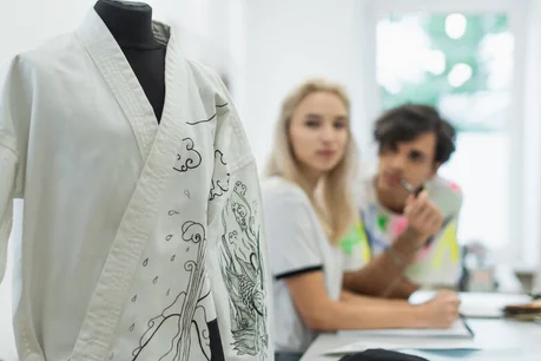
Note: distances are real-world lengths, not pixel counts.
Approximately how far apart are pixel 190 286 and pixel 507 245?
145 inches

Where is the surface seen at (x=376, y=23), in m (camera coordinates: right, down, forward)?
(0.63, -0.94, 4.74)

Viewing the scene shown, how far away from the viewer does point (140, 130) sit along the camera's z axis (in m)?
1.18

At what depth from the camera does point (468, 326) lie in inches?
85.3

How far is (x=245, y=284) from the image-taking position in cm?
137

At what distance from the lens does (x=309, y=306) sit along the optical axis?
2013 mm

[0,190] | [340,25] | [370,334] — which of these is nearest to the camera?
[0,190]

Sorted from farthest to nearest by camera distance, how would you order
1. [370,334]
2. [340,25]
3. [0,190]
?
1. [340,25]
2. [370,334]
3. [0,190]

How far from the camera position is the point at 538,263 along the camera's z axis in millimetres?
4179

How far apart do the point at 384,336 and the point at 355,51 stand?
262cm

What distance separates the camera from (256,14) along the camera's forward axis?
440cm

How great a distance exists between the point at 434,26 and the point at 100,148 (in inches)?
151

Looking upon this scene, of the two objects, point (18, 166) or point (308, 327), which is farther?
point (308, 327)

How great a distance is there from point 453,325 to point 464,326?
0.04 m

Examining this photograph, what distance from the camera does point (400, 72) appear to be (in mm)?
4708

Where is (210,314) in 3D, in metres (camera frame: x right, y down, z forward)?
(-0.09, 0.21, 1.24)

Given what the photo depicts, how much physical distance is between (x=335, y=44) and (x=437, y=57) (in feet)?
2.29

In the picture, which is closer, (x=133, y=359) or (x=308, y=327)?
(x=133, y=359)

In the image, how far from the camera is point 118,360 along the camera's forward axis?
1139 millimetres

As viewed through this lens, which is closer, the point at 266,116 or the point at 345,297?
the point at 345,297

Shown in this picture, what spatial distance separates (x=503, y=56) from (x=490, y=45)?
97mm

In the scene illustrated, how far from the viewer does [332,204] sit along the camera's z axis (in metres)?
2.37

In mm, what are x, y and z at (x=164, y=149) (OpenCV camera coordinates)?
(-160, -47, 1190)
